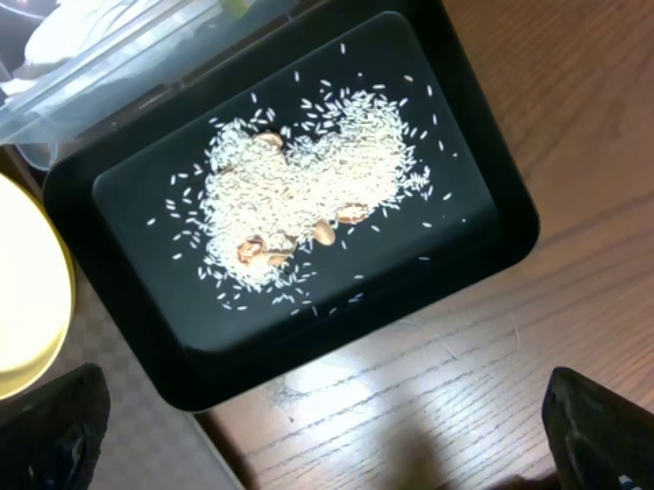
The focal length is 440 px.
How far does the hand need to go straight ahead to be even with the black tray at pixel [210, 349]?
7.8 in more.
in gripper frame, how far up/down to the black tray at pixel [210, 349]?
You'd move 5.5 in down.
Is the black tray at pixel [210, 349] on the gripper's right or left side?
Left, no doubt.
